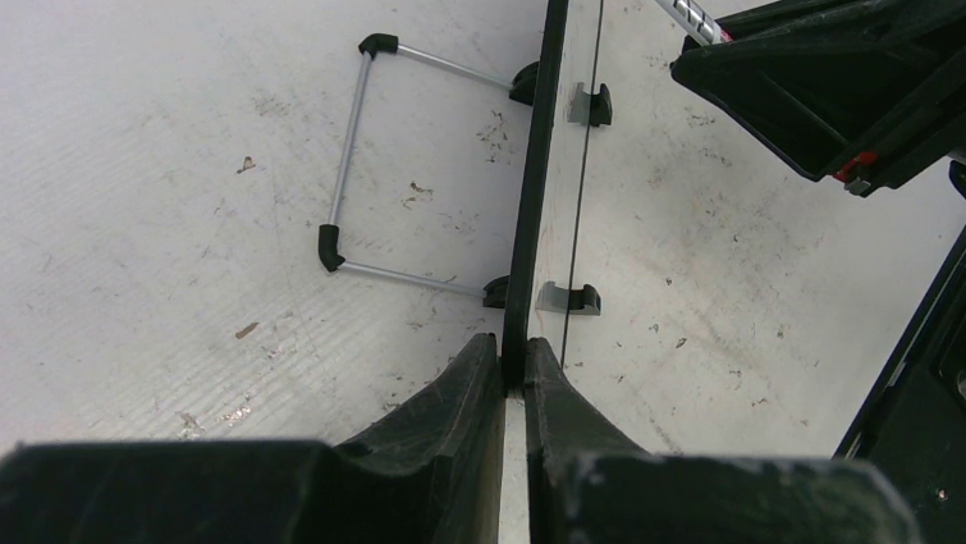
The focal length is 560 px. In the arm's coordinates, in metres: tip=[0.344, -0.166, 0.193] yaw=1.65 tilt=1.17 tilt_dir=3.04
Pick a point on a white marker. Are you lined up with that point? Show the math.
White marker: pixel (699, 31)
Going straight down, the gripper lands at: (398, 388)
Error right in the picture ≈ 0.087 m
Error up in the picture ≈ 0.142 m
Picture right, in the arm's axes = (cos(yaw), sin(yaw)) = (cos(1.65), sin(1.65)) = (-0.079, 0.997)
Picture up, in the arm's axes = (-sin(yaw), cos(yaw)) = (-0.997, -0.079)
Move = error right · picture right + error up · picture up = 0.087 · (-0.079, 0.997) + 0.142 · (-0.997, -0.079) = (-0.148, 0.076) m
New position = tip + move = (0.344, -0.166) + (-0.148, 0.076) = (0.196, -0.090) m
Distance to move = √((-0.148)² + 0.076²) = 0.166 m
Lined up (within 0.02 m)? 0.166 ≥ 0.02, so no
